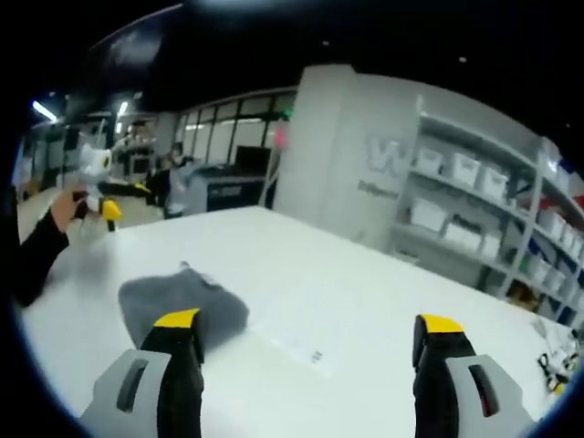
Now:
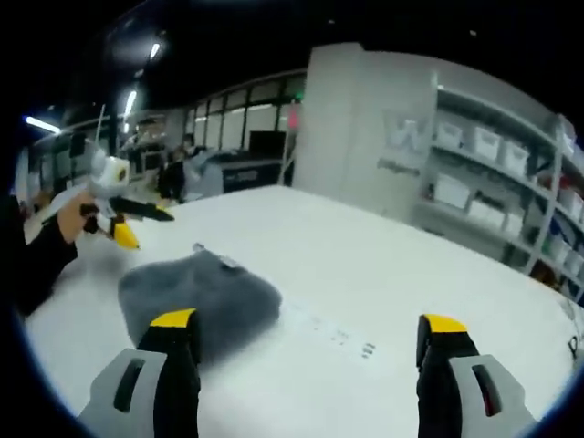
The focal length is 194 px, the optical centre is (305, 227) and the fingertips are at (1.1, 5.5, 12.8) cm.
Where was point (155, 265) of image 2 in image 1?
[150, 278]
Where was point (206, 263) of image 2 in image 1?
[190, 279]
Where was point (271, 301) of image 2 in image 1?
[240, 314]
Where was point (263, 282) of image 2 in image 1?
[235, 297]
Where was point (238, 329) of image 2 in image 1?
[212, 338]
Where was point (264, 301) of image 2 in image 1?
[234, 314]
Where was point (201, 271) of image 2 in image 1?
[186, 286]
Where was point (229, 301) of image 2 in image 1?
[207, 312]
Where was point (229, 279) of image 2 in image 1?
[208, 294]
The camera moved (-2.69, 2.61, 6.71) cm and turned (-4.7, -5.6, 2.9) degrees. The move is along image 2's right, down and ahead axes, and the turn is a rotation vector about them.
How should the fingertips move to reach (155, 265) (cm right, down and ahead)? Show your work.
Match in image 1: (150, 278)
Lens distortion: too large to triangulate
Depth ≈ 20.1 cm
Right of the camera ≈ -20.4 cm
Down from the camera ≈ 5.1 cm
From the fingertips = (right, down, depth) - fingertips = (-20.4, 5.1, 20.1) - (1.1, 5.5, 12.8) = (-21.5, -0.4, 7.3) cm
If I closed now, would that point be between the fingertips? no
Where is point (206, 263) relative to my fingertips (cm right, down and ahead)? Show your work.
Match in image 1: (190, 279)
Lens distortion: too large to triangulate
Depth ≈ 25.0 cm
Right of the camera ≈ -14.3 cm
Down from the camera ≈ 5.1 cm
From the fingertips = (right, down, depth) - fingertips = (-14.3, 5.1, 25.0) - (1.1, 5.5, 12.8) = (-15.4, -0.4, 12.2) cm
If I closed now, would that point be between the fingertips? no
